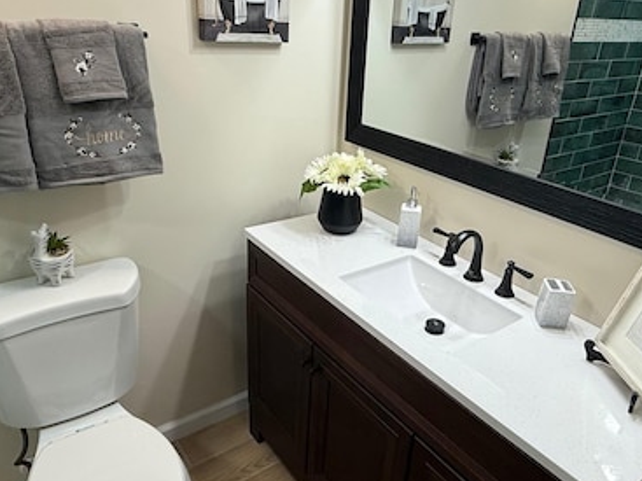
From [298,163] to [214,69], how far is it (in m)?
0.46

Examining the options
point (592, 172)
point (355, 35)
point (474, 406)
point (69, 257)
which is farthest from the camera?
point (355, 35)

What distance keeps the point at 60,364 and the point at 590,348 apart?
53.2 inches

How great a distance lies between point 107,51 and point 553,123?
1140 mm

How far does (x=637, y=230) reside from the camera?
3.72 feet

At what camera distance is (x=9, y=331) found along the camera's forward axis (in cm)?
134

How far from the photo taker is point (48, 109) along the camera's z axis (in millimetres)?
1303

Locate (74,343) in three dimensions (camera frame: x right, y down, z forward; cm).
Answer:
(-67, 28, 146)

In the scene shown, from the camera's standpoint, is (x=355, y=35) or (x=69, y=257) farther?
(x=355, y=35)

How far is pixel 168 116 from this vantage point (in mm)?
1595

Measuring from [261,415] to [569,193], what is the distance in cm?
132

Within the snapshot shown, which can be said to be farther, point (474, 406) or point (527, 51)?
point (527, 51)

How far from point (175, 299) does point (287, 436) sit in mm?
608

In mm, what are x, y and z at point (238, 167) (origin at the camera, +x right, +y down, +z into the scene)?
(-275, -250, 1791)

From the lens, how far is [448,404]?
110cm

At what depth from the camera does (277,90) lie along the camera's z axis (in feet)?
5.79

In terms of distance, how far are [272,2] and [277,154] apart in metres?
0.49

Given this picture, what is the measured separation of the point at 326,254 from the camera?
1.59m

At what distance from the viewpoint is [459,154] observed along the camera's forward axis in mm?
1541

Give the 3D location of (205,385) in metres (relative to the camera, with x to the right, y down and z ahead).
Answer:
(-0.45, 0.57, 2.07)

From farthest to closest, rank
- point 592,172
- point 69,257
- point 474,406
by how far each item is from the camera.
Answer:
1. point 69,257
2. point 592,172
3. point 474,406

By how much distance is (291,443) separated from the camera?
178 cm

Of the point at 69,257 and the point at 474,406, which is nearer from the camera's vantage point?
the point at 474,406
